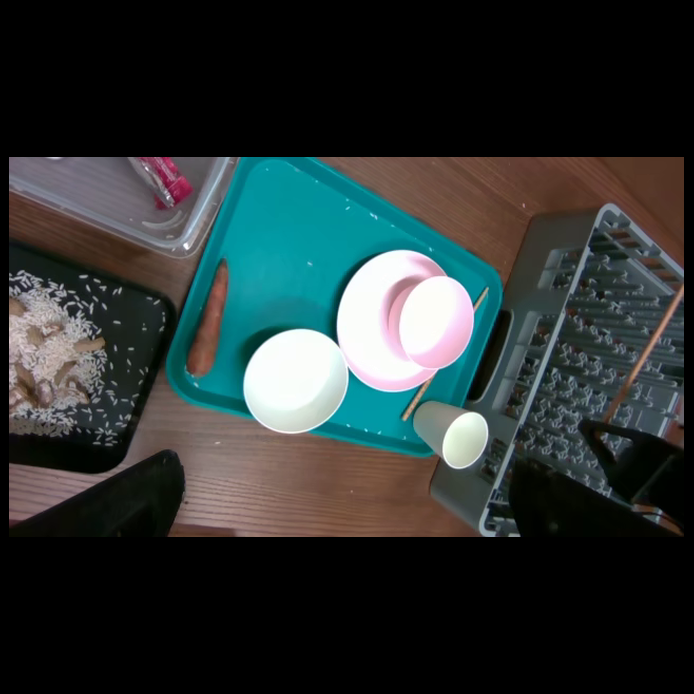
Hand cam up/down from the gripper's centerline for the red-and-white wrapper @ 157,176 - up
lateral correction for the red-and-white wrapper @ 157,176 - 168 mm to the left
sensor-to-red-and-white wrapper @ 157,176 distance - 298 mm
